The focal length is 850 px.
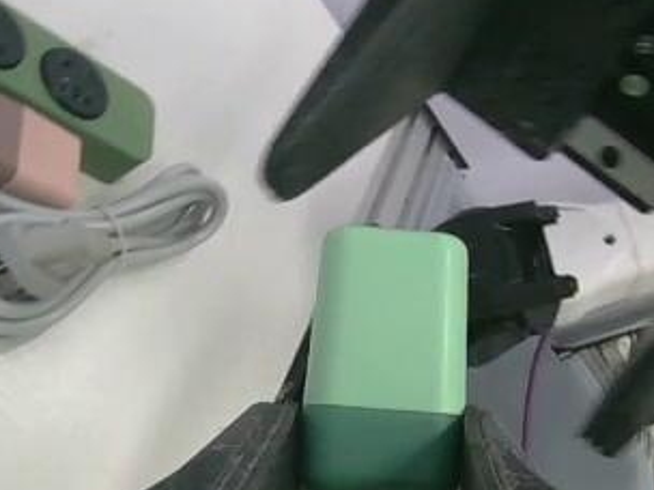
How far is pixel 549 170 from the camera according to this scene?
808 mm

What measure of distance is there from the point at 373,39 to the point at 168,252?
299 millimetres

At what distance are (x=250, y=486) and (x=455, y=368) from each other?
0.046 m

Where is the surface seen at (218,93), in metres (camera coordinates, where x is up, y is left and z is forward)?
(0.096, 0.068, 0.558)

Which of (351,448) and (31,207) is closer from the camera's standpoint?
(351,448)

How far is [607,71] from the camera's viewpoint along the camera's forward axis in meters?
0.198

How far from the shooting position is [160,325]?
0.439m

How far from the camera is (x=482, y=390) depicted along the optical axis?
0.690 m

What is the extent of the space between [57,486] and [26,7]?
245mm

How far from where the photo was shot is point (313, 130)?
16.5 cm

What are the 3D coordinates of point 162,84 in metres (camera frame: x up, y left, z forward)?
(0.093, 0.096, 0.518)

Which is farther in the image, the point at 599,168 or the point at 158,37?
the point at 158,37

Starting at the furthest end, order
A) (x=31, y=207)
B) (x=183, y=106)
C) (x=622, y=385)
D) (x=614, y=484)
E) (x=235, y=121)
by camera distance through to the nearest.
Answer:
1. (x=614, y=484)
2. (x=235, y=121)
3. (x=183, y=106)
4. (x=31, y=207)
5. (x=622, y=385)

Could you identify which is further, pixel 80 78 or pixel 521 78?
pixel 80 78

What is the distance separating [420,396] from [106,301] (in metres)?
0.311

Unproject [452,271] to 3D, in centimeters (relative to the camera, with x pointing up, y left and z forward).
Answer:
(-0.5, -2.2, 14.2)

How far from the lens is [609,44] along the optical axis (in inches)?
7.65

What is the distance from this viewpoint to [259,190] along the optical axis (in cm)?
55.4

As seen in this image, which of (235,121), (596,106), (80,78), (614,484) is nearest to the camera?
(596,106)

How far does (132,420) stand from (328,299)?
0.285 metres

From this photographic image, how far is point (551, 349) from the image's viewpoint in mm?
850

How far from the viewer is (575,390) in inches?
33.90

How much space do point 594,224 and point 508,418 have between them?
11.01 inches
